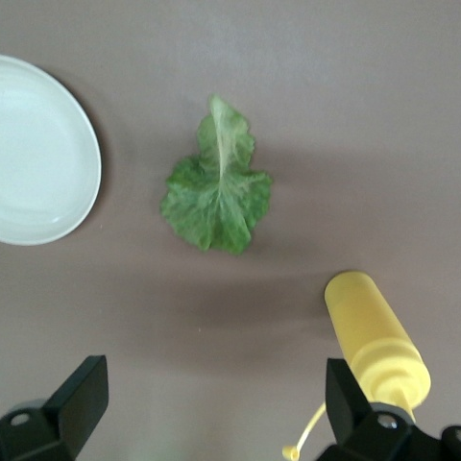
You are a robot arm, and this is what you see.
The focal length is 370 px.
Which side of the leaf located at column 216, row 201, left or right as the camera sees it, would you poke so that it slides farther from the yellow bottle located at column 382, row 357?
Answer: right
If the leaf located at column 216, row 201 and the yellow bottle located at column 382, row 357 traded places in a tray, with the leaf located at column 216, row 201 moving to where the yellow bottle located at column 382, row 357 is, which way in the image would the leaf located at column 216, row 201 move, right or left?
Answer: right
